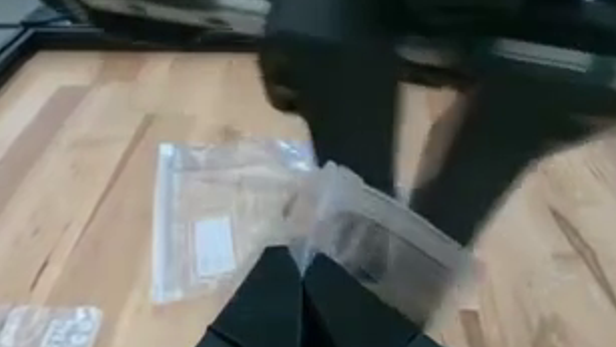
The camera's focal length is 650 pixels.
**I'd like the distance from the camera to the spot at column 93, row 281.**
33.7 cm from the camera.

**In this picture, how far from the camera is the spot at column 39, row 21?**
Roughly 61.2 cm from the viewpoint.

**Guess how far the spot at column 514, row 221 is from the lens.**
The spot at column 514, row 221 sits about 39.4 cm away.

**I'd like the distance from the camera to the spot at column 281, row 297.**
The spot at column 281, row 297 sits about 8.5 cm away.

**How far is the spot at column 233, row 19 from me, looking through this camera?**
Roughly 15.1 cm from the viewpoint.

